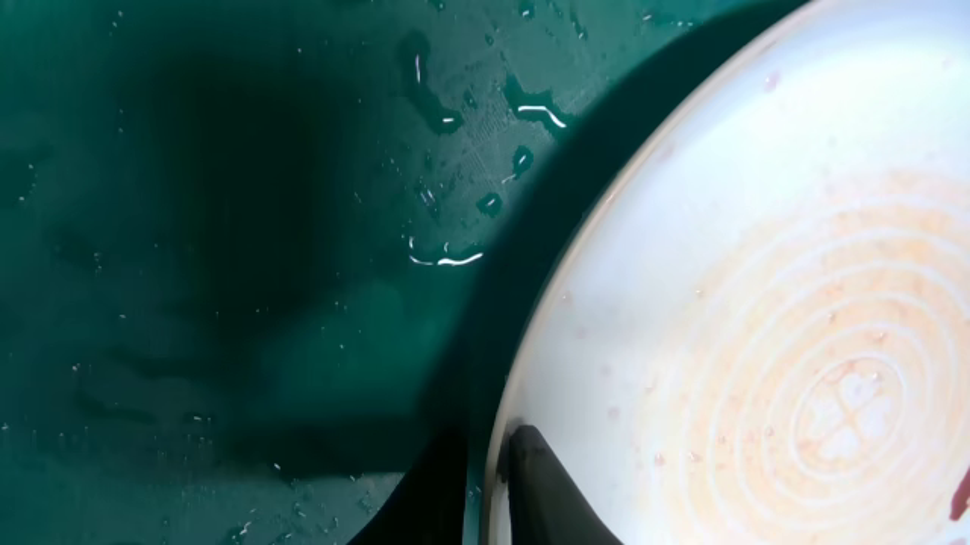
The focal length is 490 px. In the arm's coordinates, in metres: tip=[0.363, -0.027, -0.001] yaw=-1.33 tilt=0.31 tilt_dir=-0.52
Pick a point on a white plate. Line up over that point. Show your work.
White plate: pixel (738, 386)
Spot straight below the gripper: (479, 442)
Gap right in the picture ≈ 0.056 m
Gap up in the picture ≈ 0.008 m
Picture right, in the arm's axes = (cos(yaw), sin(yaw)) = (cos(-1.33), sin(-1.33)) = (0.238, -0.971)
Picture up, in the arm's axes = (-sin(yaw), cos(yaw)) = (0.971, 0.238)
Move = gap right · picture right + gap up · picture up = 0.056 · (0.238, -0.971) + 0.008 · (0.971, 0.238) = (0.021, -0.052) m
New position = tip + move = (0.363, -0.027) + (0.021, -0.052) = (0.384, -0.079) m
Length of the move = √(0.021² + (-0.052)²) = 0.056 m
Lined up before the move (within 0.02 m)? 0.056 ≥ 0.02, so no
